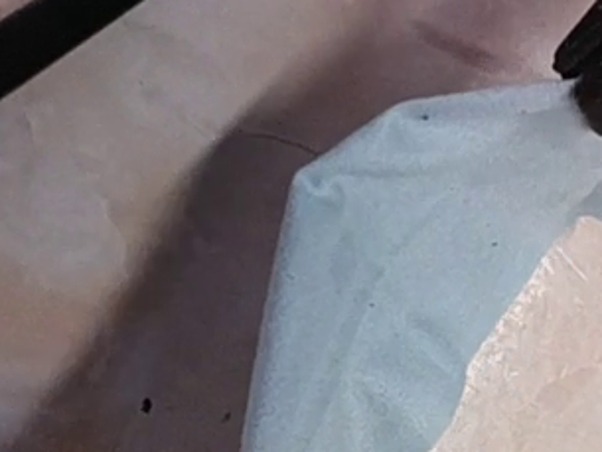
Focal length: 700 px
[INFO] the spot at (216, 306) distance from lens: 15 cm
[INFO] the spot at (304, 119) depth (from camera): 16 cm
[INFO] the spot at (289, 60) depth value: 17 cm
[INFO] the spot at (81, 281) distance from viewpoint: 14 cm
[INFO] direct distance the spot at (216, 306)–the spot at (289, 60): 6 cm
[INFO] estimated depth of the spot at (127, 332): 14 cm
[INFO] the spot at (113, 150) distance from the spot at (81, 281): 3 cm
